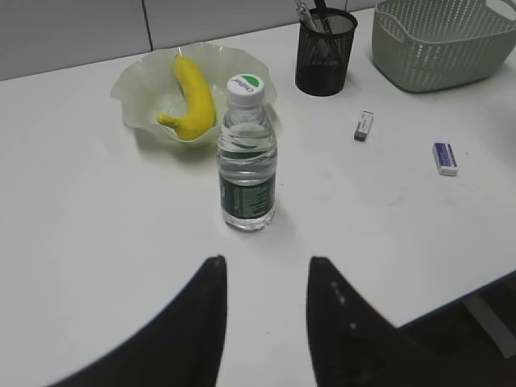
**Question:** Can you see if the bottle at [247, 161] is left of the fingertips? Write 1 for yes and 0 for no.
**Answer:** 1

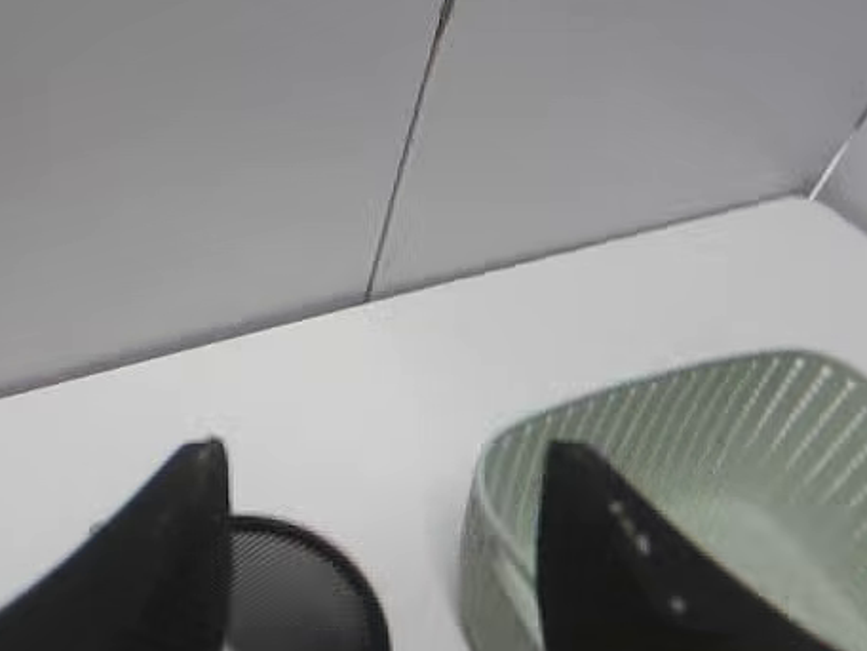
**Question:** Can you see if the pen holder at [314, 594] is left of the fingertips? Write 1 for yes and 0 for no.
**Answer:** 1

